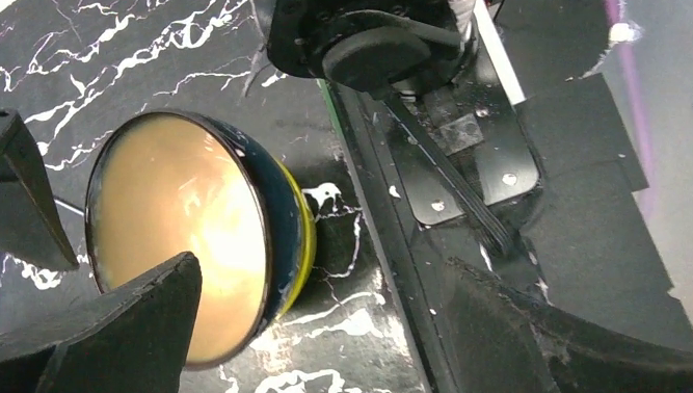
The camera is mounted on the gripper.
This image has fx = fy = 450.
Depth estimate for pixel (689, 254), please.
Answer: About 8.7in.
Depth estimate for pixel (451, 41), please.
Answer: About 7.2in.
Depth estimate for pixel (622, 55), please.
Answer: About 9.4in.
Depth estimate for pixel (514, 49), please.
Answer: About 10.1in.
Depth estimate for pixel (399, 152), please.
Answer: About 10.5in.
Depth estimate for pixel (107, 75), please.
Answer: About 13.5in.
